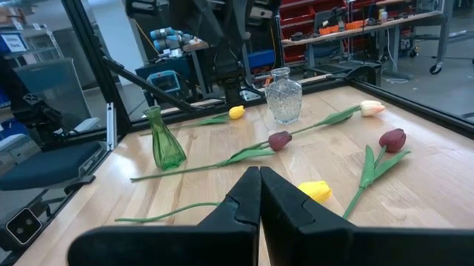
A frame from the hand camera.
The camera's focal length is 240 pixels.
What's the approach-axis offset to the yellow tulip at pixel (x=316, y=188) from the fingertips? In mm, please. 167 mm in the pointing direction.
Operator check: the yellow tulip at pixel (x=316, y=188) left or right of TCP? Right, I think.
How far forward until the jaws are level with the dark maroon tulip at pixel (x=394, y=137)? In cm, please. 26.6 cm.
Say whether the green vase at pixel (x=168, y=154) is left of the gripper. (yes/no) yes
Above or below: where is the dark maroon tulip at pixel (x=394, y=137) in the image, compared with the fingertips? The dark maroon tulip at pixel (x=394, y=137) appears above the fingertips in the image.
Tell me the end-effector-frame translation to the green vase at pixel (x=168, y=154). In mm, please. The TCP reaches the green vase at pixel (x=168, y=154) after a tool-frame translation of 156 mm left, 158 mm down and 356 mm forward.
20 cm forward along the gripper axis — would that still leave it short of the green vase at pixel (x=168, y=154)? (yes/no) yes
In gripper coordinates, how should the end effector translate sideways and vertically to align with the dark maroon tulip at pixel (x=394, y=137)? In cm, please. You'd move 24.5 cm right and 8.6 cm down.
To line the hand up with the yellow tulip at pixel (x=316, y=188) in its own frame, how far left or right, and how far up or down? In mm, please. It's 90 mm right and 118 mm down in the gripper's frame.
